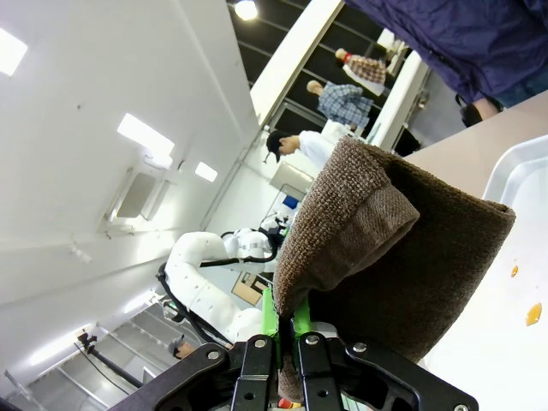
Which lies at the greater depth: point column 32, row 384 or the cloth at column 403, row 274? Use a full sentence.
Between point column 32, row 384 and the cloth at column 403, row 274, the more distant from the lens is point column 32, row 384.
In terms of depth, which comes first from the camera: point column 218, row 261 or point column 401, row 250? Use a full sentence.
Of the two, point column 218, row 261 and point column 401, row 250, the one nearest the camera is point column 401, row 250.
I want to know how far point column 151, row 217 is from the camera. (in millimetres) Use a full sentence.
Point column 151, row 217 sits 3604 mm from the camera.
